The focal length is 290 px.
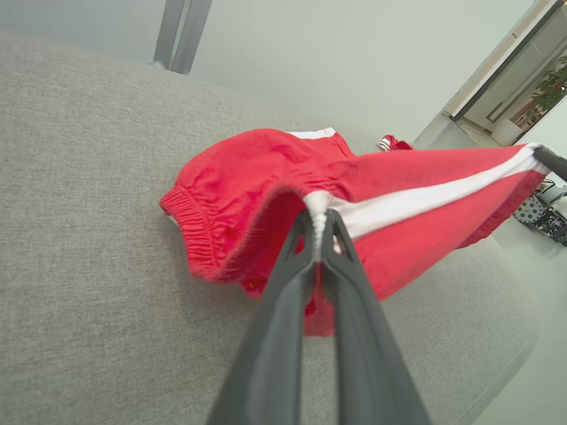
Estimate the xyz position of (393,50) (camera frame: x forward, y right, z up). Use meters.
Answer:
(0.807, 0.327, 0.484)

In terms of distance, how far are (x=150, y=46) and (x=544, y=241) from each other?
2.94m

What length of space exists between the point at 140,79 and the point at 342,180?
1.023 feet

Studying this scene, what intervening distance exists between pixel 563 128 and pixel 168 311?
4362mm

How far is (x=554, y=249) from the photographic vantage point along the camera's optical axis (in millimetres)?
2113

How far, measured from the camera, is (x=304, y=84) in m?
0.80

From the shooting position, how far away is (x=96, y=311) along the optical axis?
163mm

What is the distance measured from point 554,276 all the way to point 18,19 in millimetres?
2723

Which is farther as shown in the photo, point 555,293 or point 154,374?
point 555,293

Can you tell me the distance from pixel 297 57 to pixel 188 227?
2.266 ft

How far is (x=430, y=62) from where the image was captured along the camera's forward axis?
88.8cm

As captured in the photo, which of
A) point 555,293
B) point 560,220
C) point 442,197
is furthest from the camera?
point 560,220

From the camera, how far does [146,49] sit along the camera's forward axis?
619mm

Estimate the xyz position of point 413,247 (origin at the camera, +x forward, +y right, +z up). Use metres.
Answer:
(0.130, 0.061, -0.016)

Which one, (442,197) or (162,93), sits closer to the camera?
(442,197)

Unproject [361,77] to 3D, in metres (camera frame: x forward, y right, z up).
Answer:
(0.848, 0.240, 0.415)

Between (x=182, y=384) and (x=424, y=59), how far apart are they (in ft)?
3.46

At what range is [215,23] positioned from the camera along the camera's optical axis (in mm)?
612

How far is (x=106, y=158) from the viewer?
0.23 meters

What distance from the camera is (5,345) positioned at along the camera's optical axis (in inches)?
5.42

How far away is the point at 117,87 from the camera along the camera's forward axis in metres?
0.30

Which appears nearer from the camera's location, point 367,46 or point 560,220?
point 367,46

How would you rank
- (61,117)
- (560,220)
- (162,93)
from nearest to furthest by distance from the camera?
(61,117), (162,93), (560,220)
